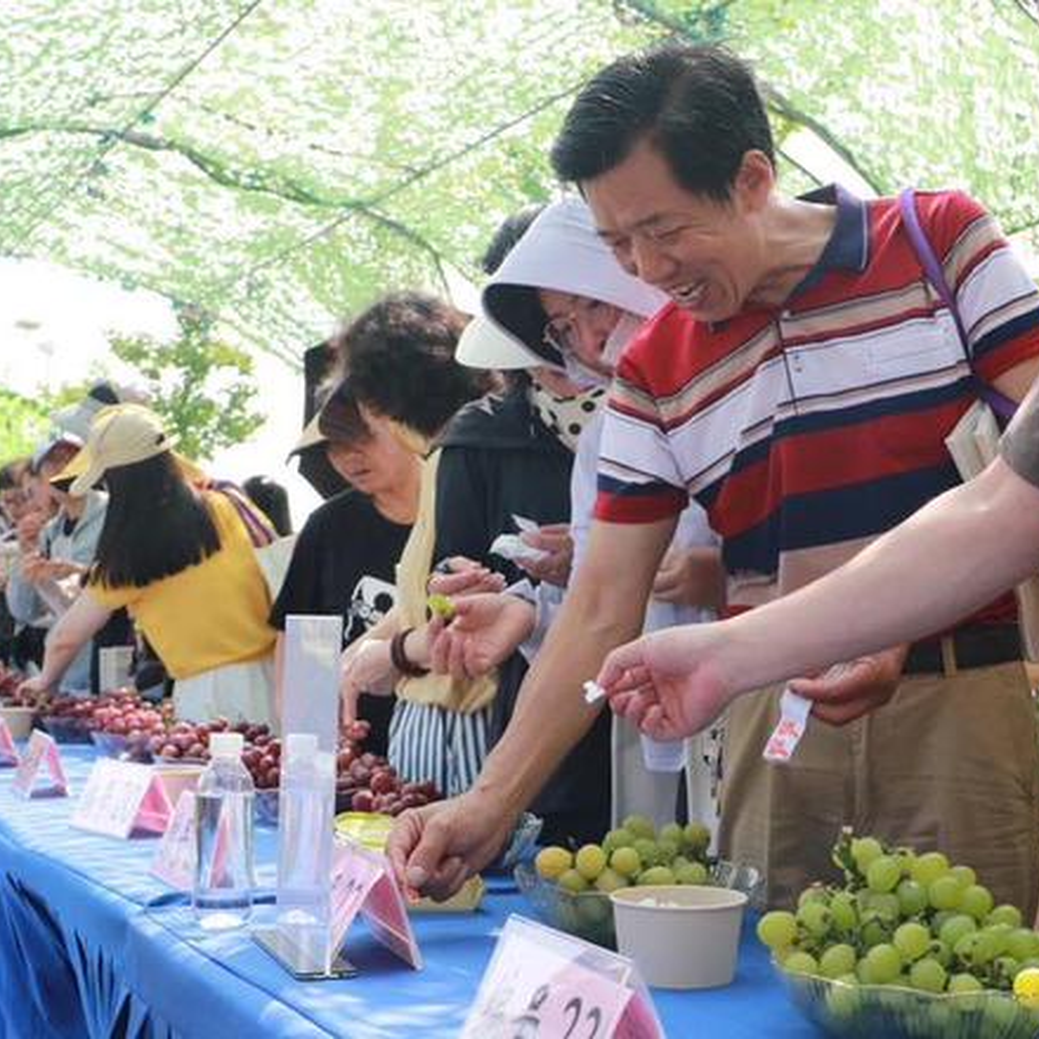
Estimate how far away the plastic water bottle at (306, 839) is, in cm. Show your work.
Opposite edges: (308, 734), (303, 972)
Actual span ≈ 20.5 cm
Span in the image = √((308 − 303)² + (972 − 734)²) = 238 px
Focal length ≈ 1640 px
Depth = focal length × actual span / span in the image = 1640 × 20.5 / 238 = 141.3 cm
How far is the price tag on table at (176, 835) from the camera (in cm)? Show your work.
Opposite edges: (187, 789), (177, 891)
Actual span ≈ 11.0 cm
Span in the image = √((187 − 177)² + (891 − 789)²) = 102 px
Depth = focal length × actual span / span in the image = 1640 × 11.0 / 102 = 176.9 cm
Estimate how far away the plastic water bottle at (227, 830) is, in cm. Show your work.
Opposite edges: (225, 732), (222, 930)
Actual span ≈ 19.3 cm
Span in the image = √((225 − 222)² + (930 − 732)²) = 198 px
Depth = focal length × actual span / span in the image = 1640 × 19.3 / 198 = 159.9 cm
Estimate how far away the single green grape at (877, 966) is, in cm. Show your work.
Opposite edges: (856, 967), (903, 967)
Actual span ≈ 3.1 cm
Span in the image = 903 − 856 = 47 px
Depth = focal length × actual span / span in the image = 1640 × 3.1 / 47 = 108.2 cm
